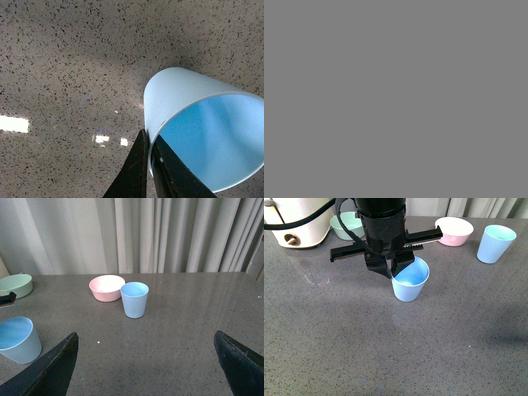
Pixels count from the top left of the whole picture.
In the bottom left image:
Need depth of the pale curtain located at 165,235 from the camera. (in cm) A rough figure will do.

Depth: 61 cm.

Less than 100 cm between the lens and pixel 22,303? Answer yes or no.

Yes.

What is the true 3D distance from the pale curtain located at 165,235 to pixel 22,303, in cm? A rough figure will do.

Around 55 cm, point to point.

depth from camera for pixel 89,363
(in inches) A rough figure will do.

It's 14 in away.

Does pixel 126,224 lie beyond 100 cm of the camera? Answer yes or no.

No.

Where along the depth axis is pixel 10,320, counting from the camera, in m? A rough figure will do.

Maybe 0.35 m.

